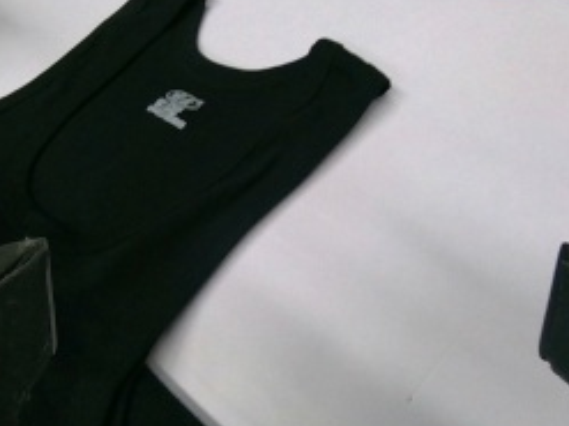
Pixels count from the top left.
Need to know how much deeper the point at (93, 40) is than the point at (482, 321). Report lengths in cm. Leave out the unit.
13.6

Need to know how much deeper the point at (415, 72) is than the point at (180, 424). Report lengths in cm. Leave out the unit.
9.3

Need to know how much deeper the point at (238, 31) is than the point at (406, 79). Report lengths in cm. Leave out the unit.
4.5

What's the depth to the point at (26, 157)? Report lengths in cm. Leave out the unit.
27.8

